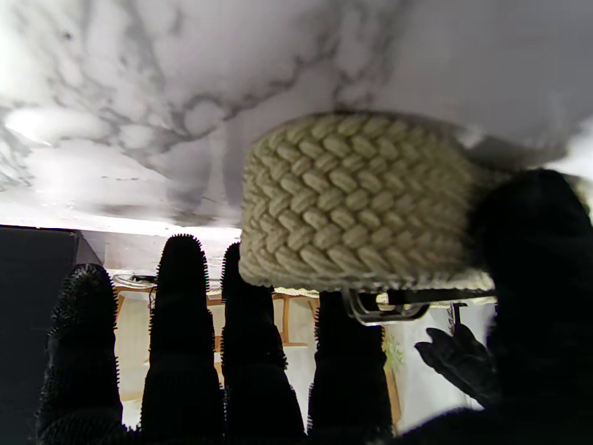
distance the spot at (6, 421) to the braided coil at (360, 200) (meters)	0.17
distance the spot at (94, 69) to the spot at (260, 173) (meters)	0.03
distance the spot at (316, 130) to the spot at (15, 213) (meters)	0.13
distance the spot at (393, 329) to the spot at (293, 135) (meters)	1.21
